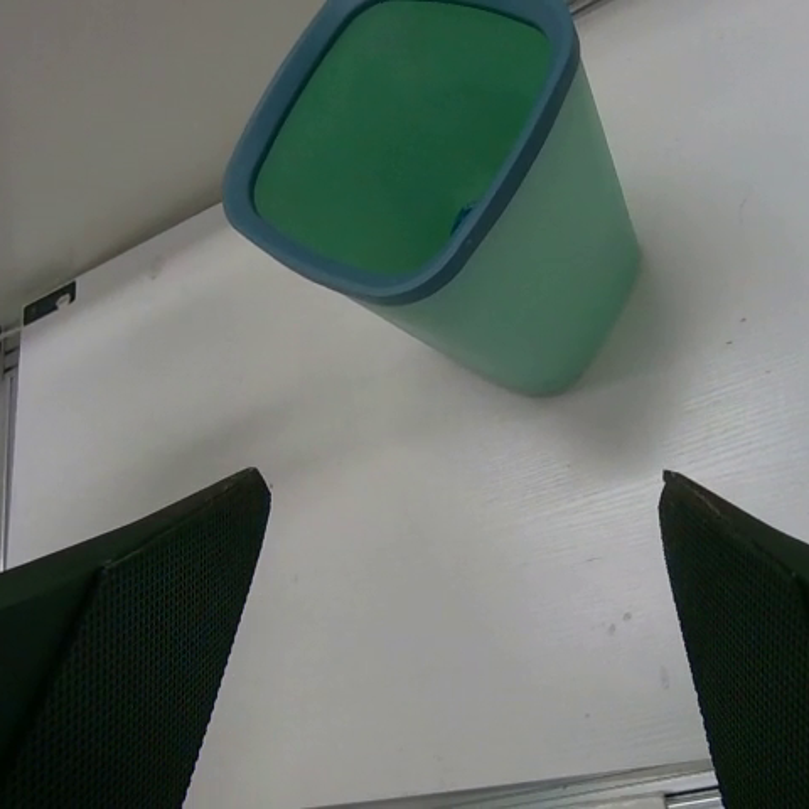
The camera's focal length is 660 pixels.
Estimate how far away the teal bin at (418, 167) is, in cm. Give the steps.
Real size ~ 29.9 cm
Edge pixels: (287, 57), (637, 252)
Size in pixels = sqrt((637 - 287)**2 + (252 - 57)**2) = 401 px
Distance = focal length * real size / size in pixels = 660 * 29.9 / 401 = 49.2 cm
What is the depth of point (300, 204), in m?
0.47
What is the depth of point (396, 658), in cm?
58.7
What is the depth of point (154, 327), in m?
0.83
